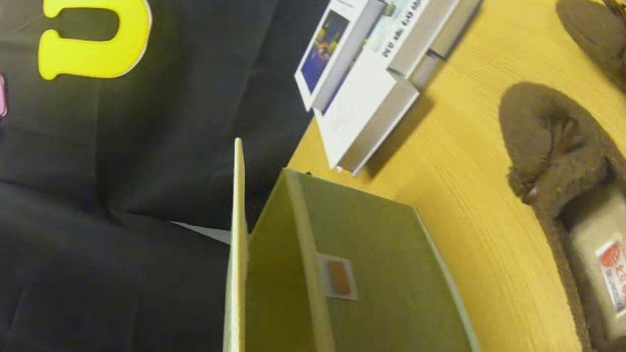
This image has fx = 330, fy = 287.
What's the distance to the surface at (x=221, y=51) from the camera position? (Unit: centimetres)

The surface at (x=221, y=51) is at a depth of 75.5 centimetres.

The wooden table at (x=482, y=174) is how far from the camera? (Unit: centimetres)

Along the camera's viewing axis, the wooden table at (x=482, y=174) is 32.6 centimetres out.

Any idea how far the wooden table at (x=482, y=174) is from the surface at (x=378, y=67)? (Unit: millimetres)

Straight-line distance, the wooden table at (x=482, y=174) to the surface at (x=378, y=67): 207 millimetres.

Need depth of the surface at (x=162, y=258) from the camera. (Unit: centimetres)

The distance from the camera to the surface at (x=162, y=258) is 92.3 centimetres.

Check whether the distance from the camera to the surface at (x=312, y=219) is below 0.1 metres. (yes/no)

No.

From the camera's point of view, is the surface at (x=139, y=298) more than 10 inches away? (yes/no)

Yes.

